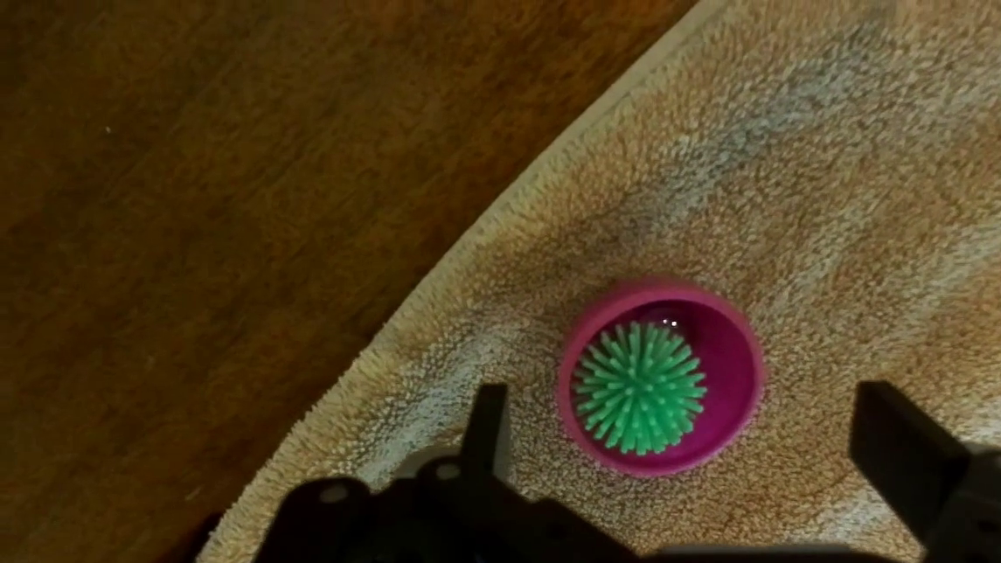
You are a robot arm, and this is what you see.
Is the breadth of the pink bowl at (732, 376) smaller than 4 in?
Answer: yes
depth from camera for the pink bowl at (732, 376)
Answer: ~0.186 m
